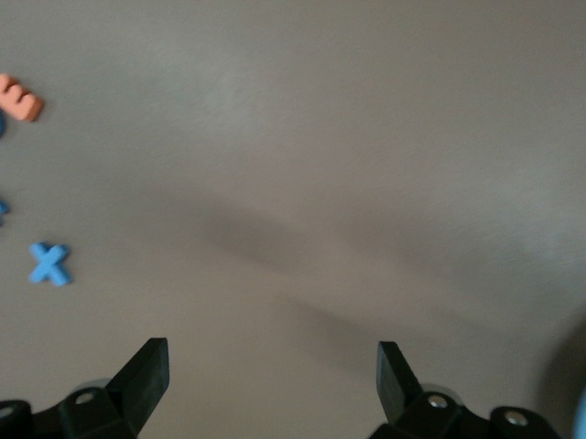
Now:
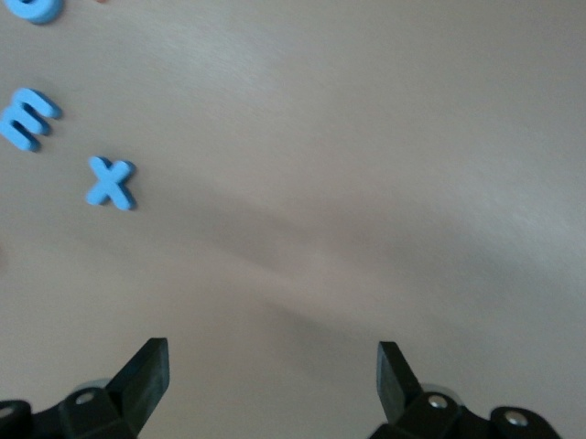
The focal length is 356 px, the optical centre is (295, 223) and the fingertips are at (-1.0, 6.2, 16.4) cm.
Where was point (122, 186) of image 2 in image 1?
[59, 266]
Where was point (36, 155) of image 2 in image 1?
out of view
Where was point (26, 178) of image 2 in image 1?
out of view
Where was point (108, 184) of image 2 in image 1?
[46, 265]
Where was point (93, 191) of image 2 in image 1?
[36, 271]
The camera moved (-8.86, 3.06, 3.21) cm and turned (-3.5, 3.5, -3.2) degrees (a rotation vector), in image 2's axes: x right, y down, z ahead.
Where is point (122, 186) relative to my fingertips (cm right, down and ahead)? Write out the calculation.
In image 1: (59, 266)
Lens distortion: small
With the camera's turn undone = (59, 266) rotated by (3.5, -3.5, 3.2) degrees = (26, 231)
Parallax in x = 26 - 122 = -96 px
Pixels from centre = 26 - 295 = -269 px
Depth = (focal length * move right - pixels from centre * move ahead) / parallax = (356 * (-8.86) - (-269) * 3.21) / (-96) = (-3154.16 - (-863.49)) / (-96) = -2290.67 / (-96) = 23.9 cm
Right of the camera = (x - centre x) * depth / focal length = (122 - 295) * 23.9 / 356 = -11.6 cm
Down from the camera = (y - centre y) * depth / focal length = (186 - 223) * 23.9 / 356 = -2.5 cm
From the fingertips = (right, down, depth) - fingertips = (-11.6, -2.5, 23.9) - (-1.0, 6.2, 16.4) = (-10.6, -8.7, 7.5) cm
Would the fingertips close on that exact spot? no
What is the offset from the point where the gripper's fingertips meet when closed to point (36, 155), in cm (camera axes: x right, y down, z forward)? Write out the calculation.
In image 1: out of view, so can't triangulate
Estimated depth: about 23.4 cm
Right of the camera: about -17.3 cm
Down from the camera: about -4.6 cm
From the fingertips = (right, down, depth) - fingertips = (-17.3, -4.6, 23.4) - (-1.0, 6.2, 16.4) = (-16.3, -10.8, 7.0) cm
Would the fingertips close on that exact spot? no
